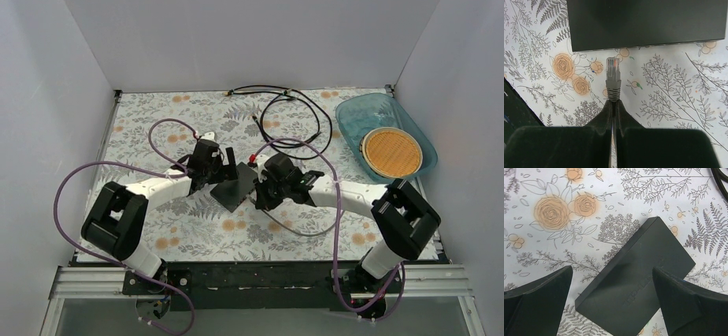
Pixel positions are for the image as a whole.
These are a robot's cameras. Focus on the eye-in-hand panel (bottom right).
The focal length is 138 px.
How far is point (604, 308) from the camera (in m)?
0.175
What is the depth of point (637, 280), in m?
0.183
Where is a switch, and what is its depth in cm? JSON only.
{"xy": [637, 284], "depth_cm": 18.4}
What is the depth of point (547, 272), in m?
0.173
